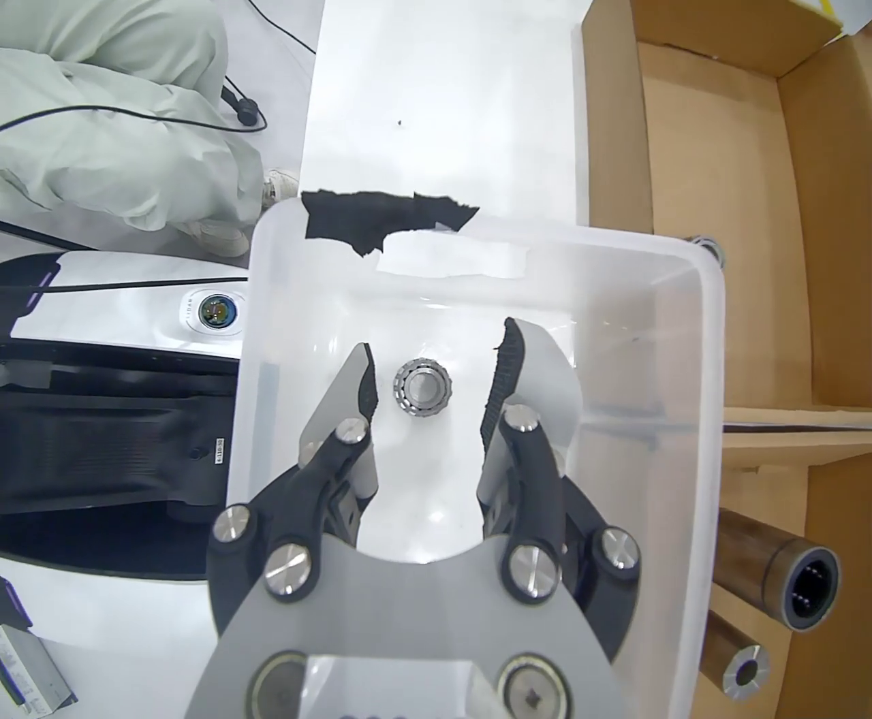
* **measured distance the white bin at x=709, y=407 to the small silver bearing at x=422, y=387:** 14 centimeters
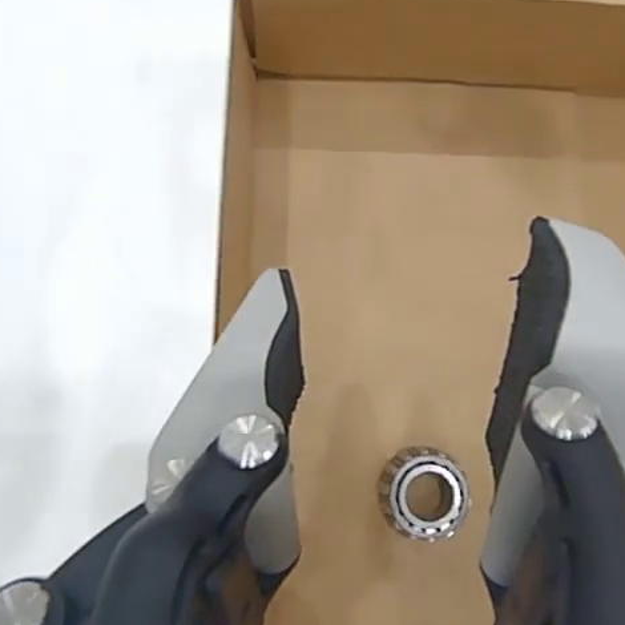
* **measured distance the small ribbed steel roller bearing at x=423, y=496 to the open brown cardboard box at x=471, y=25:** 20 centimeters
